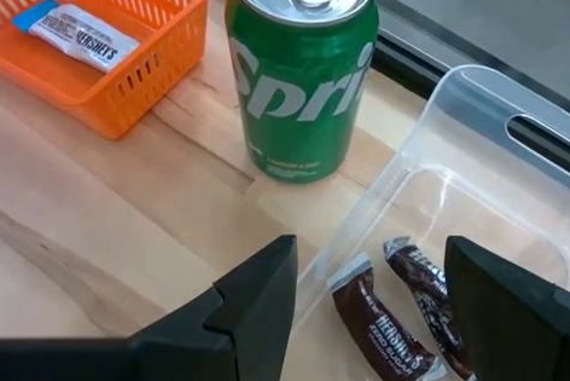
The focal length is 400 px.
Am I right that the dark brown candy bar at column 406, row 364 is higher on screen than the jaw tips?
No.
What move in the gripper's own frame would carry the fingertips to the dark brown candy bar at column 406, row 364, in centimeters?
You'd move 1.9cm right, 8.5cm down and 4.9cm forward.
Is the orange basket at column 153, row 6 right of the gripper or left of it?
Left.
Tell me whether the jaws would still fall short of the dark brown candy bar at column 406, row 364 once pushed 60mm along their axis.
no
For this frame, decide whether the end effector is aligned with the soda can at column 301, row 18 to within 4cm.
no
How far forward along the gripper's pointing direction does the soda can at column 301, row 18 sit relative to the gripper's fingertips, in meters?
0.058m from the fingertips.
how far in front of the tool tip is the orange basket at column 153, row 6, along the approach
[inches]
Roughly 8.0in.
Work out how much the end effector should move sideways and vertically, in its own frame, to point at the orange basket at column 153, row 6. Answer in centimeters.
It's 14.3cm left and 8.1cm up in the gripper's frame.
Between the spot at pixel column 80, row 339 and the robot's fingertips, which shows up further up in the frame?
The robot's fingertips are further up in the frame.
